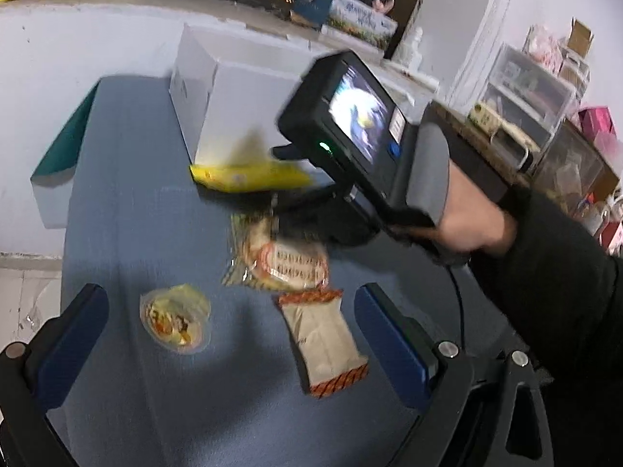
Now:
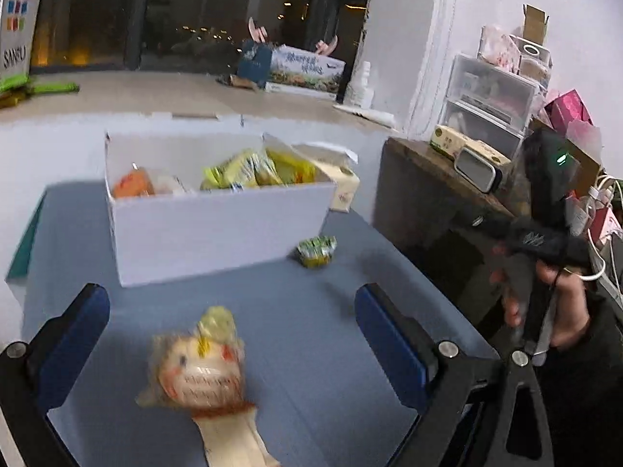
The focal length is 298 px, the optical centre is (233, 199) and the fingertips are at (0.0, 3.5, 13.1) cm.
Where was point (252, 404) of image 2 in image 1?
[336, 293]
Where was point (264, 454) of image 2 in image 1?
[354, 349]
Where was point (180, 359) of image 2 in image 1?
[270, 235]
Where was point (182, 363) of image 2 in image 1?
[272, 240]
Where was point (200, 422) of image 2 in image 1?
[287, 309]
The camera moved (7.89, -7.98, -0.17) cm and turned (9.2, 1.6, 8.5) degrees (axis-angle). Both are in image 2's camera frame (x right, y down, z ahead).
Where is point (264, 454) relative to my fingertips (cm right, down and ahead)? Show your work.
In image 1: (354, 349)
Lens distortion: too large to triangulate
Depth ≈ 17.7 cm
Right of the camera ≈ 2.5 cm
Down from the camera ≈ 20.9 cm
From the fingertips = (right, down, depth) - fingertips = (2.5, 20.9, 17.7) - (0.0, 3.5, 13.1) = (2.5, 17.4, 4.6) cm
Between the fingers? no
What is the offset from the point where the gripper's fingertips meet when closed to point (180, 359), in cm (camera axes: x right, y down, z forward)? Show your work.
In image 1: (270, 235)
Lens distortion: too large to triangulate
Depth ≈ 24.0 cm
Right of the camera ≈ -4.9 cm
Down from the camera ≈ 14.5 cm
From the fingertips = (right, down, depth) - fingertips = (-4.9, 14.5, 24.0) - (0.0, 3.5, 13.1) = (-4.9, 11.0, 10.9) cm
Between the fingers? no
